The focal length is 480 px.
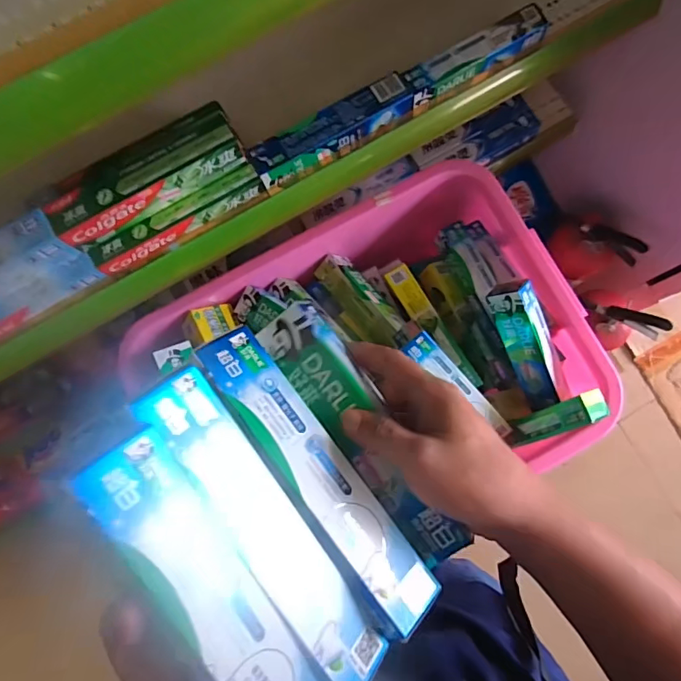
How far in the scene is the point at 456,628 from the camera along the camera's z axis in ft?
1.392

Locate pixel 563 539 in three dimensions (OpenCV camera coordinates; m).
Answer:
(0.119, 0.106, 0.249)

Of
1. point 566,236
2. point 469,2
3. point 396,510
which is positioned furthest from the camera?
point 566,236

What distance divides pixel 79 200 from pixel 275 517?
0.417 metres

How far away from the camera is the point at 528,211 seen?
3.833ft

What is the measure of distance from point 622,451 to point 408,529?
1.288 meters

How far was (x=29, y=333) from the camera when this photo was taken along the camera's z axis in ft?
1.913

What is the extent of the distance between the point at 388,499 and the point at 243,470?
4.01 inches

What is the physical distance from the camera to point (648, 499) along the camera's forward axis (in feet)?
4.196

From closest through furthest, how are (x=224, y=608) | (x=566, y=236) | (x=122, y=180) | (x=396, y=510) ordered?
(x=224, y=608)
(x=396, y=510)
(x=122, y=180)
(x=566, y=236)

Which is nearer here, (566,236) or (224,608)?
(224,608)

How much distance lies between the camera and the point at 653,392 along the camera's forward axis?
1295mm

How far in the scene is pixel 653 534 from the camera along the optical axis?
126.2 centimetres

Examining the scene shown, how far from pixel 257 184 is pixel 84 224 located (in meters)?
0.183

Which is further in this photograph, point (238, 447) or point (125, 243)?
point (125, 243)

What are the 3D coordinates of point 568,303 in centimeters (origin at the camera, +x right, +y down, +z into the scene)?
(28.4, -4.6, 58.5)

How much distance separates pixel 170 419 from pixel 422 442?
0.131 m

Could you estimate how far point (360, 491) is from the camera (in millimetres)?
288

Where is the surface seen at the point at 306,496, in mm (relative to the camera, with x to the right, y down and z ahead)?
(-19, 89, 275)

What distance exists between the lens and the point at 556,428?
1.827 ft

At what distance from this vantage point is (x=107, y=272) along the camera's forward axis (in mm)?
561

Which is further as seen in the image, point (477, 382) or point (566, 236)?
point (566, 236)

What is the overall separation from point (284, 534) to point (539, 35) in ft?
2.040
